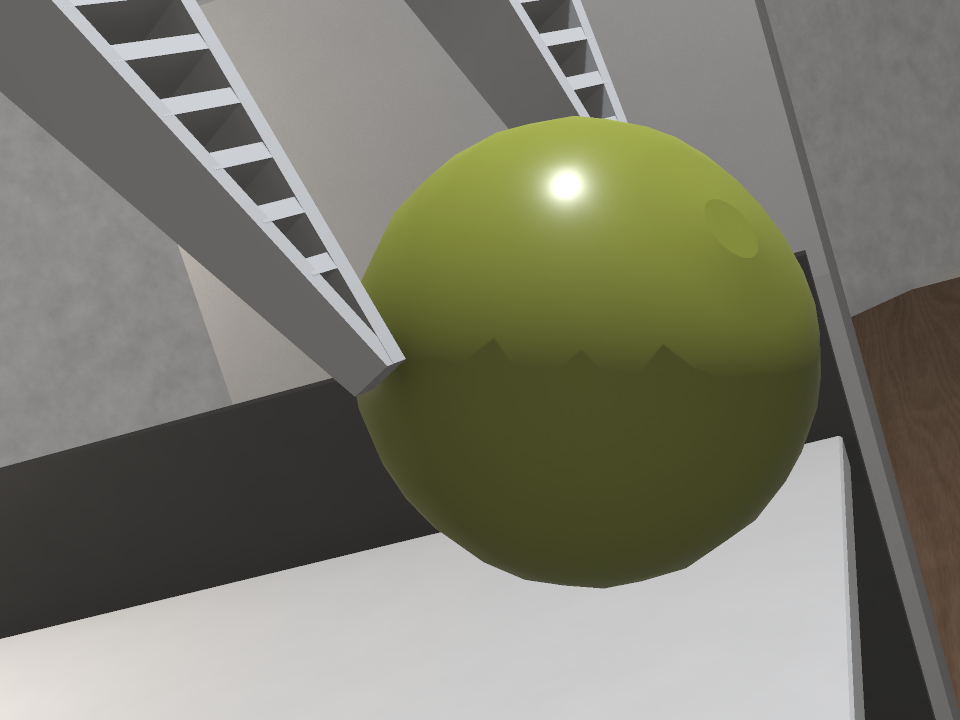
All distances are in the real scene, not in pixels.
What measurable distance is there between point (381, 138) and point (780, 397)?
1165 millimetres

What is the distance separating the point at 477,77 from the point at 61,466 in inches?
46.18

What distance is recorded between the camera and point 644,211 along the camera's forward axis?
0.272 metres

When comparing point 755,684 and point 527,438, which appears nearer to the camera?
point 527,438

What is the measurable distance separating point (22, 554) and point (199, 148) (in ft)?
4.226

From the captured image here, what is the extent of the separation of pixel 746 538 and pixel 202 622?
18.02 inches

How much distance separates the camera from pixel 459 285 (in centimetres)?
27.1

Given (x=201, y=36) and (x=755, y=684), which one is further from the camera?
(x=755, y=684)

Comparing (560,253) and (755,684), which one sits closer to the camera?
(560,253)

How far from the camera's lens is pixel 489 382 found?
267 mm

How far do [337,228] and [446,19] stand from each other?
3.599ft

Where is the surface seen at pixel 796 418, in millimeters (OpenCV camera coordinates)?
(52, 10, 284)

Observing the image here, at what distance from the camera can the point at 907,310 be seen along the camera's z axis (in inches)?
172.75

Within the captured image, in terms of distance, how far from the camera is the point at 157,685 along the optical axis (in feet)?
4.094

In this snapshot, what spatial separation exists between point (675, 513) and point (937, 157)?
4570 millimetres

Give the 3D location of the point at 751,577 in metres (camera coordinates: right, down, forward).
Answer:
(0.171, 0.137, 1.089)

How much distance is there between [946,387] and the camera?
3.602m

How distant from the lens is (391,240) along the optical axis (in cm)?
28.9

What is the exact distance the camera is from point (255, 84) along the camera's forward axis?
1.429 m

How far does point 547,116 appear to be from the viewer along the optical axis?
1.135 feet

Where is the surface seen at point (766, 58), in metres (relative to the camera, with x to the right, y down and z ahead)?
(0.223, -0.235, 1.347)
